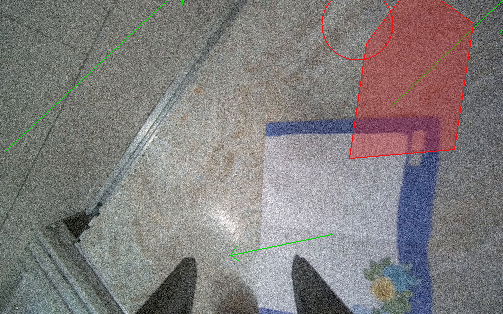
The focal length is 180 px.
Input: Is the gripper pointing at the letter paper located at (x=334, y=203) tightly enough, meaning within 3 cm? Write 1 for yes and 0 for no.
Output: 0
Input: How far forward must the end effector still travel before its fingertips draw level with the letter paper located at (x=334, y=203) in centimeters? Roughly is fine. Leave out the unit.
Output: 5
